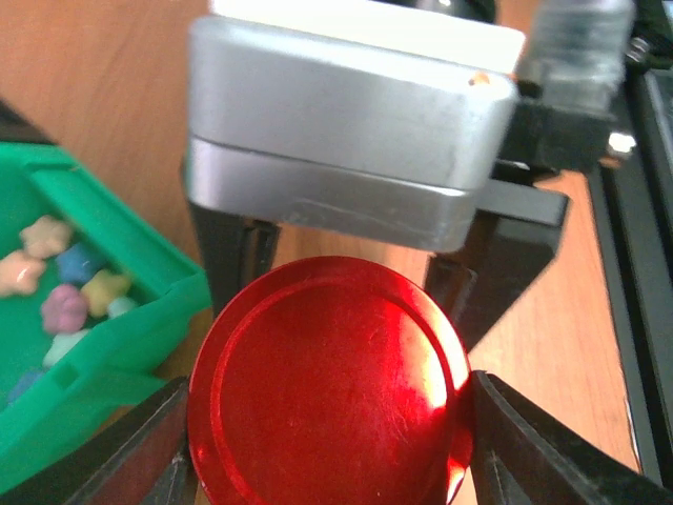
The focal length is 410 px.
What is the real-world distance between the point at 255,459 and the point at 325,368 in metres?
0.022

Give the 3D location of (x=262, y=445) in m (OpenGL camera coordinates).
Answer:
(-0.014, -0.038, -0.082)

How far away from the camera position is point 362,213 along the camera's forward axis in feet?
0.272

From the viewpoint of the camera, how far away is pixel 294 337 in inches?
3.59

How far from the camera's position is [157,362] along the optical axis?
0.628 ft

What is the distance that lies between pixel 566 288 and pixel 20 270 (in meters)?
0.287

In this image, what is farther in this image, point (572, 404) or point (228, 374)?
point (572, 404)

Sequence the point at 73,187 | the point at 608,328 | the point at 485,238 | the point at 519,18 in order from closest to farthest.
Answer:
the point at 485,238, the point at 73,187, the point at 608,328, the point at 519,18

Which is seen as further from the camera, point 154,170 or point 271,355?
point 154,170

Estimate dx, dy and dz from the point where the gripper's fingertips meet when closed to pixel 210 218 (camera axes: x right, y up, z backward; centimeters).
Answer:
(-3.4, 4.4, -1.7)

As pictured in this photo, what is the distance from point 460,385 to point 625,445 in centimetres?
17.3

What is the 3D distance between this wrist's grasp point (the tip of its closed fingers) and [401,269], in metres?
0.140

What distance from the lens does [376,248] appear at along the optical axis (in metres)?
0.232

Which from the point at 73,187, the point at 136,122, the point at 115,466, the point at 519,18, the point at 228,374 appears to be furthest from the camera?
the point at 519,18

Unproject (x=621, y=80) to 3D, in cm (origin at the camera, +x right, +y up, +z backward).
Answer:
(20.6, 12.4, -28.9)

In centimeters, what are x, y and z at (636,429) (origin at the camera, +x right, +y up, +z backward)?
(15.3, -8.8, -20.4)

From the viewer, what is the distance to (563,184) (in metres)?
0.254

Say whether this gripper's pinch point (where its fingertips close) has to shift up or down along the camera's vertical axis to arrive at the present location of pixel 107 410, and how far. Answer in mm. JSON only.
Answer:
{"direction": "down", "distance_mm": 35}

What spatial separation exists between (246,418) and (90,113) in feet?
0.811

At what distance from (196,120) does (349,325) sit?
0.174ft

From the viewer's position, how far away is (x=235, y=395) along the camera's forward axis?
0.086 metres

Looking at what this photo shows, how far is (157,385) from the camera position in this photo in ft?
0.614

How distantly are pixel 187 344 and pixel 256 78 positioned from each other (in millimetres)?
167

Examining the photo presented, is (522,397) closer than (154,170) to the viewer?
Yes

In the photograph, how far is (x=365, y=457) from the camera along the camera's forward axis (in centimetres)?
8.2

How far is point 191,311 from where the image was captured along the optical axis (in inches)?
6.73

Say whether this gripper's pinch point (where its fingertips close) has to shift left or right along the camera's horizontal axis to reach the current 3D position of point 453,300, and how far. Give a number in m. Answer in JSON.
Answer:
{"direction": "right", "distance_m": 0.036}
